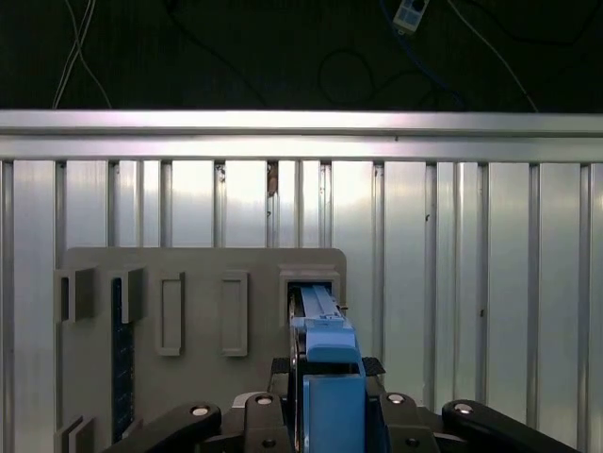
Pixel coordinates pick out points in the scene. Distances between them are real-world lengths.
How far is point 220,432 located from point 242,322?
0.535ft

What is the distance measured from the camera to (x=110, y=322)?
0.273 metres

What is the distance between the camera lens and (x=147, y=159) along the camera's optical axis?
0.927 ft

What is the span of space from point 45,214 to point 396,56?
109.5 cm

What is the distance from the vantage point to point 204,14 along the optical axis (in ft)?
3.659

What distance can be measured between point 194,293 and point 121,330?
0.055 m

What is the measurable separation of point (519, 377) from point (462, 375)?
44mm

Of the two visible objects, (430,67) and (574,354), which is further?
(430,67)

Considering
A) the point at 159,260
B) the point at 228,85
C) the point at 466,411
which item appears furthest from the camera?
the point at 228,85

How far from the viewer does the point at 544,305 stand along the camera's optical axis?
0.932 ft

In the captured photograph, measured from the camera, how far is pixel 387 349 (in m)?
0.283

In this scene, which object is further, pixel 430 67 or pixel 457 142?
pixel 430 67

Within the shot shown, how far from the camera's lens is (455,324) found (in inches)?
11.21

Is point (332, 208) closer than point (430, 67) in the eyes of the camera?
Yes

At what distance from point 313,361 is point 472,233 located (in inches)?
8.17

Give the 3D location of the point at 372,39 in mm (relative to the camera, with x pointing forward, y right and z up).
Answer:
(1117, 221, 575)

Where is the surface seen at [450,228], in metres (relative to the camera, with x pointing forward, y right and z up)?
(0.284, 0.116, 0.001)

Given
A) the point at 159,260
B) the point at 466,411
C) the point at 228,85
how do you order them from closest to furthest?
the point at 466,411
the point at 159,260
the point at 228,85

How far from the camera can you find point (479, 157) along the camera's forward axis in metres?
0.282

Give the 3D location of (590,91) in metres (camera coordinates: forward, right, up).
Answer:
(1.122, 0.883, 0.423)

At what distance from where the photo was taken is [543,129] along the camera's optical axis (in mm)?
280

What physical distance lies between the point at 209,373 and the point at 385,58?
1099mm

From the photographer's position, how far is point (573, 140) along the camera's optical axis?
0.928 ft
